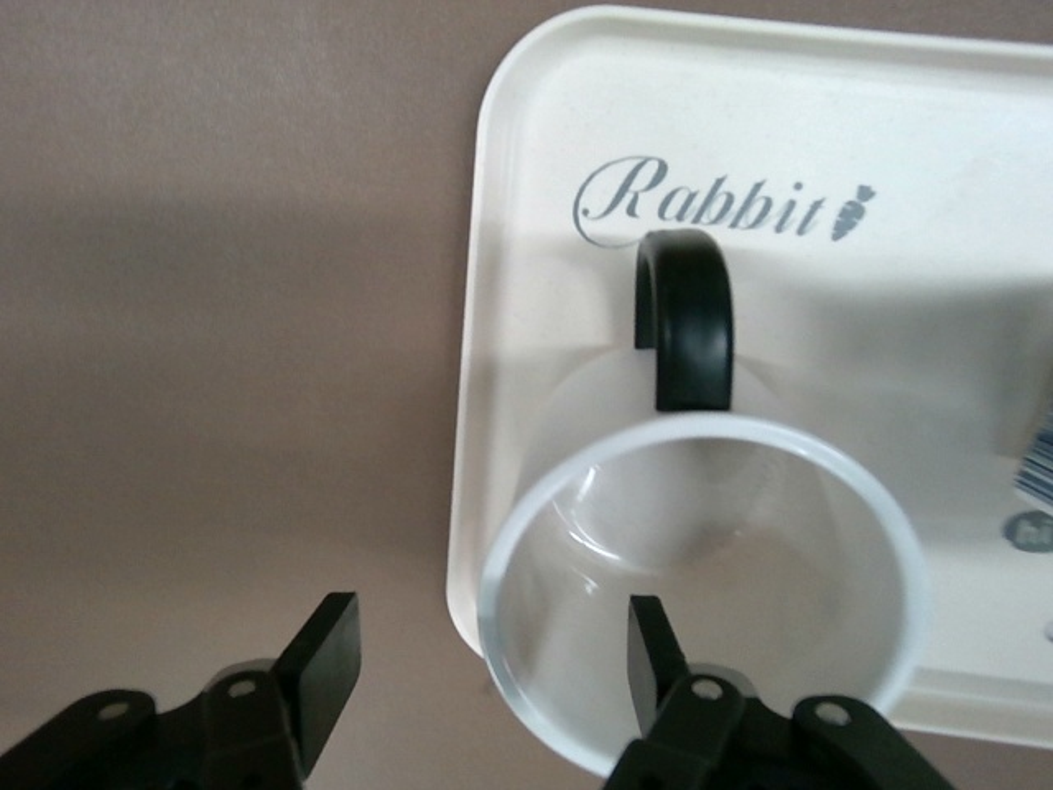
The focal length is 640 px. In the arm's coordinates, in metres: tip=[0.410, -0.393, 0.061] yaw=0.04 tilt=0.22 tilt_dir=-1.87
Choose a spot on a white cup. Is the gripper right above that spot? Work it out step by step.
White cup: at (708, 578)
Where the gripper would land: (517, 518)
Gap right in the image ~ 0.066 m
Gap up in the image ~ -0.015 m
Image right, in the arm's axes = (cos(yaw), sin(yaw)) = (cos(0.04), sin(0.04)) = (0.999, 0.040)
Image up, in the arm's axes = (-sin(yaw), cos(yaw)) = (-0.040, 0.999)
Move = gap right * image right + gap up * image up = 0.066 * (0.999, 0.040) + (-0.015) * (-0.040, 0.999) = (0.067, -0.012) m
Goal = tip + move = (0.410, -0.393) + (0.067, -0.012) = (0.477, -0.405) m
Length of the move = sqrt(0.067**2 + (-0.012)**2) = 0.068 m
Lined up (within 0.02 m)? 0.068 >= 0.02, so no
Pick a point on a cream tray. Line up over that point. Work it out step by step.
Cream tray: at (543, 99)
Where the gripper would land: (517, 518)
Gap right in the image ~ 0.011 m
Gap up in the image ~ 0.137 m
Image right, in the arm's axes = (cos(yaw), sin(yaw)) = (cos(0.04), sin(0.04)) = (0.999, 0.040)
Image up, in the arm's axes = (-sin(yaw), cos(yaw)) = (-0.040, 0.999)
Move = gap right * image right + gap up * image up = 0.011 * (0.999, 0.040) + 0.137 * (-0.040, 0.999) = (0.006, 0.137) m
Goal = tip + move = (0.410, -0.393) + (0.006, 0.137) = (0.416, -0.256) m
Length of the move = sqrt(0.006**2 + 0.137**2) = 0.137 m
Already lined up (within 0.02 m)? 0.137 >= 0.02, so no
